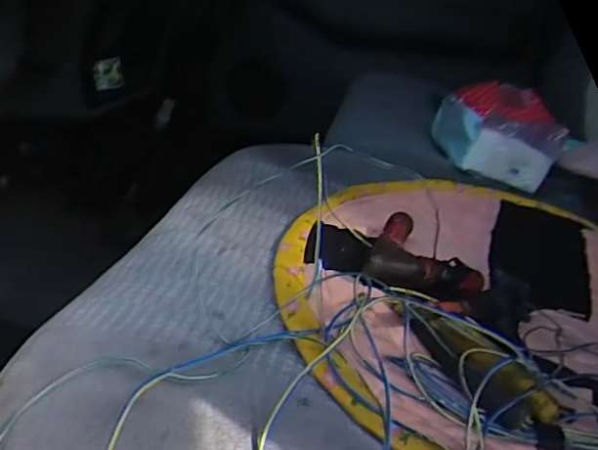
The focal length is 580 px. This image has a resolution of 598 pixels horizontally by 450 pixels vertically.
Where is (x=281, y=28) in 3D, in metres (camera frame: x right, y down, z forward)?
(-0.042, -0.484, 1.429)

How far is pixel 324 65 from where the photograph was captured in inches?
56.29

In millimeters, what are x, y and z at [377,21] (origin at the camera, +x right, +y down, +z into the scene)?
(184, -478, 1357)

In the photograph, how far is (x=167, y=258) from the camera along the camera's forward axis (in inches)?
16.18

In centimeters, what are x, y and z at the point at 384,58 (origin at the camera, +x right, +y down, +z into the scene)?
(20.1, -39.1, 135.7)

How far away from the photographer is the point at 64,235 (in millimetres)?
884

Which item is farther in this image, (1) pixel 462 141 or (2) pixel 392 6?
(2) pixel 392 6

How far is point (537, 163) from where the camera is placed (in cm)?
72.1

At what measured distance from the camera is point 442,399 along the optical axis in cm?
32.3

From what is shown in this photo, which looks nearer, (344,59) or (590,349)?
(590,349)

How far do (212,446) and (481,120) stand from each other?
23.24 inches

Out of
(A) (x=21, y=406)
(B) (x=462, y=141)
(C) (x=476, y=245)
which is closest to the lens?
(A) (x=21, y=406)

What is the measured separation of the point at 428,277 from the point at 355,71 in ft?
3.427

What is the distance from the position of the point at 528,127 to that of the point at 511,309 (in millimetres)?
322

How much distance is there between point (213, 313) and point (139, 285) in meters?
0.054

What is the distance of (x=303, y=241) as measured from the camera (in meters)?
0.455

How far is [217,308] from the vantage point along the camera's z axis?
0.360 metres

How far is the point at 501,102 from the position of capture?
0.730m

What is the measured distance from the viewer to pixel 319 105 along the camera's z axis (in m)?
1.431

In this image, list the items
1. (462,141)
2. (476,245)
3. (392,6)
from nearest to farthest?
1. (476,245)
2. (462,141)
3. (392,6)

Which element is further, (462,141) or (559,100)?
(559,100)

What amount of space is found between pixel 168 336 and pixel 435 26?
3.720 feet

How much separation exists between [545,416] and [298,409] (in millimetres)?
165
